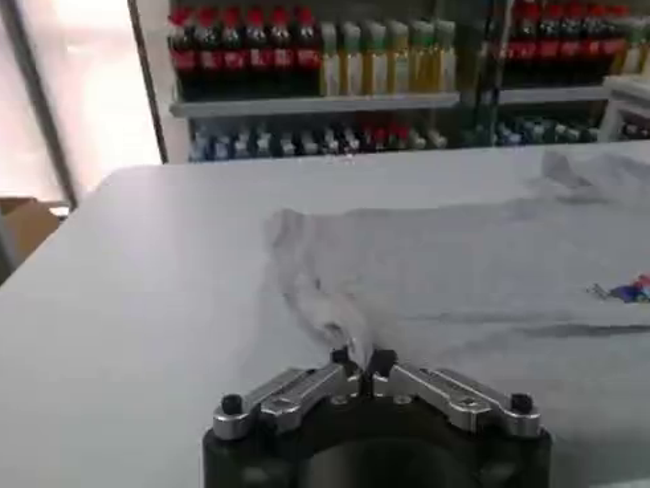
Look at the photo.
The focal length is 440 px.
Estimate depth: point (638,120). 1.478m
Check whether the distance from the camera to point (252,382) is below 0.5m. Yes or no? yes
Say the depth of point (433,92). 1.379m
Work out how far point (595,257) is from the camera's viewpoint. 0.403m
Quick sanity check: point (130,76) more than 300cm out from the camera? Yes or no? no
